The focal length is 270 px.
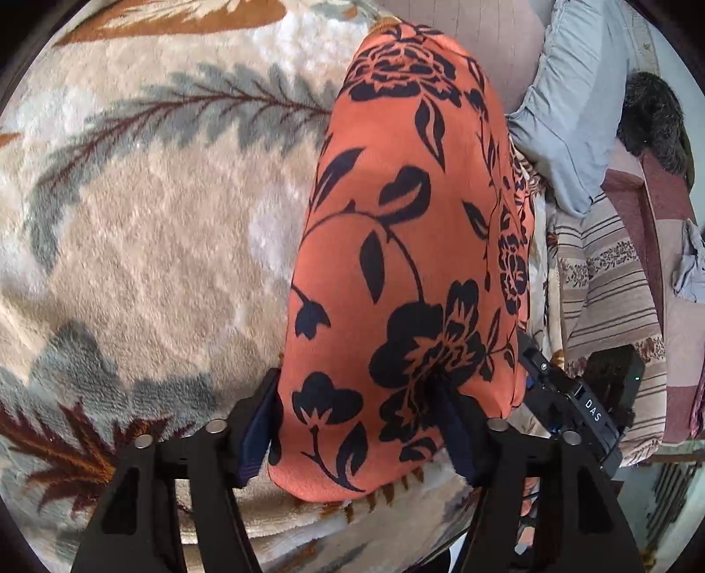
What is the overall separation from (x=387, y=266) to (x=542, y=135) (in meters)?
0.328

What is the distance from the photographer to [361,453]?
3.45 inches

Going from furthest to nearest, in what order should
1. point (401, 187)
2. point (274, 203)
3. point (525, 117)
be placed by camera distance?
point (525, 117) > point (274, 203) > point (401, 187)

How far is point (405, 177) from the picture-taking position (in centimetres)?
7.7

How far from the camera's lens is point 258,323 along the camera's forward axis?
10.0 cm

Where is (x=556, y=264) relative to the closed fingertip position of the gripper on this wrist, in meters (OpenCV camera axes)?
(0.381, -0.100, 0.282)

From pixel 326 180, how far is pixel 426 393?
84 millimetres

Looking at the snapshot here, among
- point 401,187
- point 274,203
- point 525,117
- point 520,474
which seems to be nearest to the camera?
point 520,474

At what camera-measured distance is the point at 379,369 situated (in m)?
0.082

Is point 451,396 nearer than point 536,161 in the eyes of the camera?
Yes

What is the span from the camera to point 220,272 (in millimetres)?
92

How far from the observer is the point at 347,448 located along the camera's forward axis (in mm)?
85

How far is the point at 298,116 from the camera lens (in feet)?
0.364

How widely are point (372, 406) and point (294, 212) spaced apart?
83 mm

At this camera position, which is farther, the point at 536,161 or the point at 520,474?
the point at 536,161

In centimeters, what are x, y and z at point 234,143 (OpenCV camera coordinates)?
(-5.0, -6.4, 9.2)

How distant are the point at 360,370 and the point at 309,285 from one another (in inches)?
1.17

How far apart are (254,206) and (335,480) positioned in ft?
0.368

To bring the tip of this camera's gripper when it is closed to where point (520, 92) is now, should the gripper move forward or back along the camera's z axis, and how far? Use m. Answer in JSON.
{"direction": "forward", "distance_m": 0.116}

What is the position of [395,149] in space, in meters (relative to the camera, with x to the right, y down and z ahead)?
(0.013, -0.047, 0.077)

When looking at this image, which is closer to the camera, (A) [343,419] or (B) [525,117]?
(A) [343,419]

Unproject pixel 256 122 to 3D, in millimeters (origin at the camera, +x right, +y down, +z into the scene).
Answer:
(-44, -79, 98)

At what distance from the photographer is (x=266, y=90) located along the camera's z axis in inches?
3.90

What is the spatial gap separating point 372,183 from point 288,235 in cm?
4.6

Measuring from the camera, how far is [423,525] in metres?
0.155

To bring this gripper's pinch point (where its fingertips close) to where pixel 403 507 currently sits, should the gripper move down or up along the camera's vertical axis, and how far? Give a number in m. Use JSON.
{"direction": "down", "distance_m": 0.106}

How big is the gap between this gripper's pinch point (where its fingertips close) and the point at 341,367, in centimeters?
5.3
